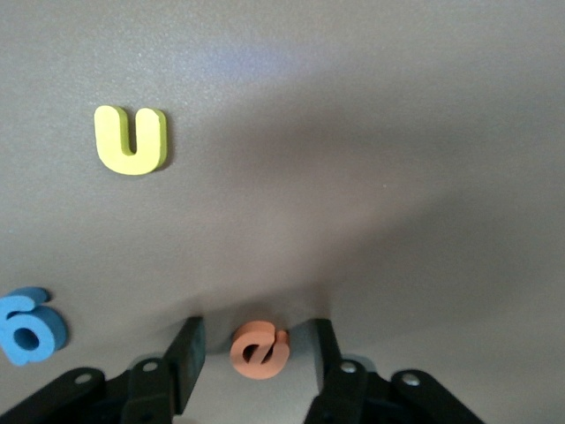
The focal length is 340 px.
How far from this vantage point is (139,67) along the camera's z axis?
0.410 feet

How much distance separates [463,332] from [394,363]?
0.035 metres

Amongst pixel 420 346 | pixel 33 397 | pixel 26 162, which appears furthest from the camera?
pixel 420 346

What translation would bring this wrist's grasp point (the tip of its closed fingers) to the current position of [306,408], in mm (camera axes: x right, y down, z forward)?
(22, 36, 3)

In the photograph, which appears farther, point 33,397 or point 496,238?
point 496,238

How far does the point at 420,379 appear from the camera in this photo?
0.105m

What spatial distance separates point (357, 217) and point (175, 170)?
76 millimetres

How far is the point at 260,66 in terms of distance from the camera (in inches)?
4.94

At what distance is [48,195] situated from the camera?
0.449 feet

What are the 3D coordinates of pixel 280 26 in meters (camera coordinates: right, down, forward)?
(-0.002, -0.067, 0.122)

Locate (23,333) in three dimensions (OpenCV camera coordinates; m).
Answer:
(-0.114, 0.052, 0.148)

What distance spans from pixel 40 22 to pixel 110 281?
10.1cm

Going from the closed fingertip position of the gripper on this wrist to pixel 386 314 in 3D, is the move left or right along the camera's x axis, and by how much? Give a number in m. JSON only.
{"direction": "right", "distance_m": 0.057}

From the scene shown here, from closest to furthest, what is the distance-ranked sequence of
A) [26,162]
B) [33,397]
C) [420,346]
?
[33,397] → [26,162] → [420,346]

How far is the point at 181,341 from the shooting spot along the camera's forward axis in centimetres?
13.4

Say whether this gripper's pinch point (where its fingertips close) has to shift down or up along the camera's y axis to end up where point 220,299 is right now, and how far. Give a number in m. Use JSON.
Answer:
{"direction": "up", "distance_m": 0.022}

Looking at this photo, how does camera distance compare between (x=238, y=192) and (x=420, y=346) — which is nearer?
(x=238, y=192)

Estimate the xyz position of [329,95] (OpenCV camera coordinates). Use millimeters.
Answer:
(17, -44, 129)

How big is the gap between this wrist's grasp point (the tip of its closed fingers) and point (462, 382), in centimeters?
9.9

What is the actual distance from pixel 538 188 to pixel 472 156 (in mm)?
32

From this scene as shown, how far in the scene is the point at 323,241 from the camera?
144 mm

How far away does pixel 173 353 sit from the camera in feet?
0.412

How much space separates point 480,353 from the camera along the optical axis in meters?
0.160

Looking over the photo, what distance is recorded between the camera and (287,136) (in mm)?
132

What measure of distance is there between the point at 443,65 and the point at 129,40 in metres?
0.116

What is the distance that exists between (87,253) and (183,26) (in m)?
0.099

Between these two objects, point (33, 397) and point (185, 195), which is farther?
point (185, 195)
